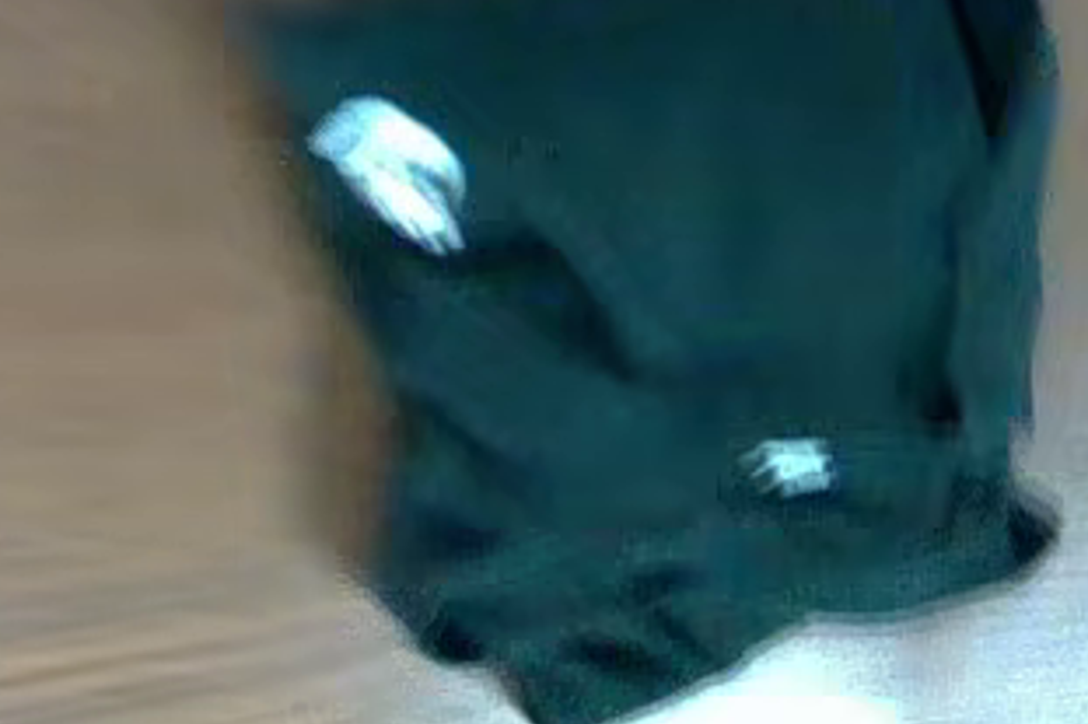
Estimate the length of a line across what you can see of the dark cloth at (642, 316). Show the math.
Real span ~ 14.7 cm
Endpoints: (390, 384), (1036, 211)
Span in pixels = sqrt((1036 - 390)**2 + (384 - 211)**2) = 669 px
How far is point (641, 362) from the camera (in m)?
0.232
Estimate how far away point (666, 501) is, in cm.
25.4
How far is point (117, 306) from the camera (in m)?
0.239
